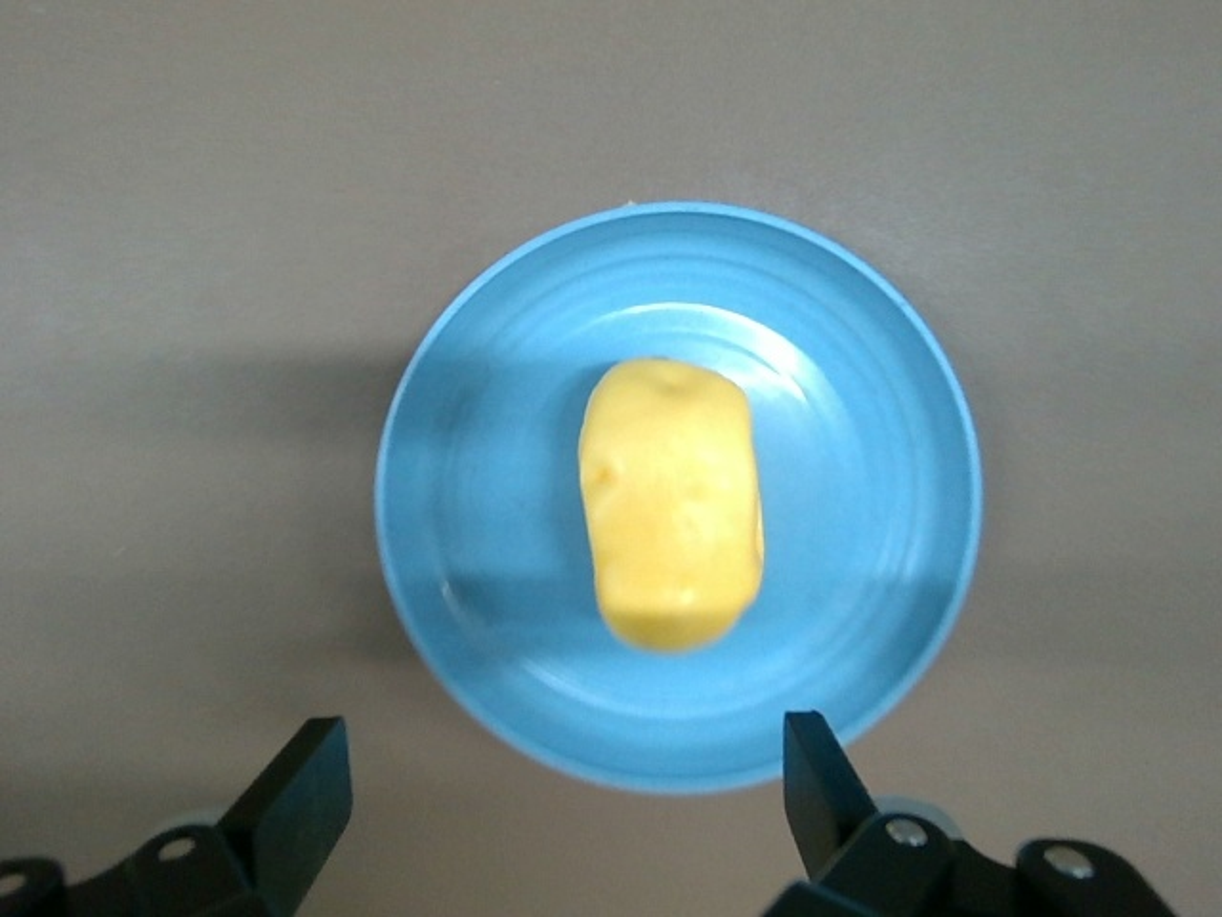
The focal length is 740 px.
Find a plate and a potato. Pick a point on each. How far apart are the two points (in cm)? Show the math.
Plate: pixel (459, 556), depth ≈ 25.8 cm
Potato: pixel (674, 499), depth ≈ 21.2 cm
Difference across the image ≈ 7.5 cm
Depth difference = 25.8 − 21.2 = 4.6 cm
Total distance = √(difference across the image² + depth difference²) = √(7.5² + 4.6²) = 8.8 cm
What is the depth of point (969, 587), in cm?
26.3
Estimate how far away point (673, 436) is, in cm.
21.3
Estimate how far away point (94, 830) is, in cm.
29.3
